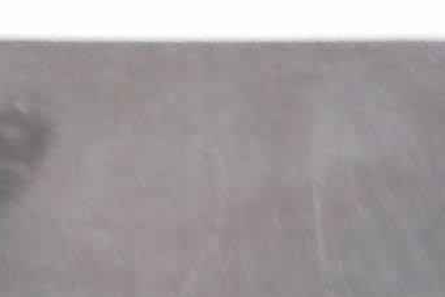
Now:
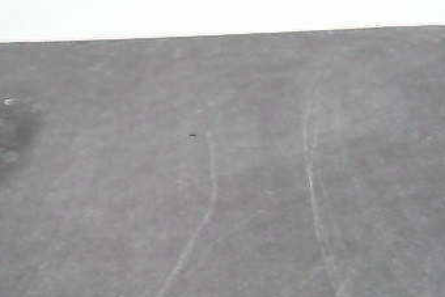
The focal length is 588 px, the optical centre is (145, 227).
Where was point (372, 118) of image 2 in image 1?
[382, 142]
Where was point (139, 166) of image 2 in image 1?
[148, 186]
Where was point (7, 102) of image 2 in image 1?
[19, 108]
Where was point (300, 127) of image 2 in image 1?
[310, 149]
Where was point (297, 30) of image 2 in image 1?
[313, 39]
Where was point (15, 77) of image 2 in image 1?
[28, 81]
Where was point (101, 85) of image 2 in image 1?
[113, 93]
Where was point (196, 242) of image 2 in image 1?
[202, 273]
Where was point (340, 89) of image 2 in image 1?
[353, 108]
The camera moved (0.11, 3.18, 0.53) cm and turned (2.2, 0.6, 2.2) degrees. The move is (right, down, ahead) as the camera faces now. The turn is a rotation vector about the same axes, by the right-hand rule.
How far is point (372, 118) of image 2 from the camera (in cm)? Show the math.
In image 1: (382, 142)
Lens distortion: small
With the camera's turn undone = (382, 142) rotated by (-2.2, -0.6, -2.2) degrees = (371, 156)
Disparity in y = 156 - 118 = 38 px
Pixels from centre = 156 - 227 = -71 px
Depth = (focal length * move down - pixels from centre * move ahead) / disparity = (588 * 3.18 - (-71) * 0.53) / 38 = (1869.84 - (-37.63)) / 38 = 1907.47 / 38 = 50.2 cm
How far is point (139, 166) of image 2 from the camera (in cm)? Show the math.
In image 1: (148, 186)
Lens distortion: small
With the camera's turn undone = (148, 186) rotated by (-2.2, -0.6, -2.2) degrees = (141, 209)
Disparity in y = 209 - 166 = 43 px
Pixels from centre = 209 - 227 = -18 px
Depth = (focal length * move down - pixels from centre * move ahead) / disparity = (588 * 3.18 - (-18) * 0.53) / 43 = (1869.84 - (-9.54)) / 43 = 1879.38 / 43 = 43.7 cm
